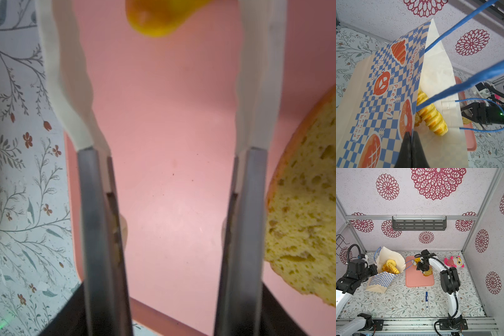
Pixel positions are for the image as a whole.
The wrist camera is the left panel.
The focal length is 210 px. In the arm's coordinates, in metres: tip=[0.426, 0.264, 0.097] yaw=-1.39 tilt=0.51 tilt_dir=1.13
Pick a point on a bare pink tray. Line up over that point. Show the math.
Bare pink tray: pixel (167, 172)
Going straight down, the gripper lands at: (210, 198)
Gap right in the image ≈ -0.035 m
Gap up in the image ≈ 0.015 m
Image right, in the arm's axes = (cos(yaw), sin(yaw)) = (cos(-1.39), sin(-1.39)) = (0.180, -0.984)
Image up, in the arm's axes = (-sin(yaw), cos(yaw)) = (0.984, 0.180)
Move = gap right × image right + gap up × image up = -0.035 × (0.180, -0.984) + 0.015 × (0.984, 0.180) = (0.008, 0.037) m
Target = tip + move = (0.426, 0.264) + (0.008, 0.037) = (0.434, 0.301) m
Distance to move = √(0.008² + 0.037²) = 0.038 m
Lined up already (within 0.02 m)? 0.038 ≥ 0.02, so no
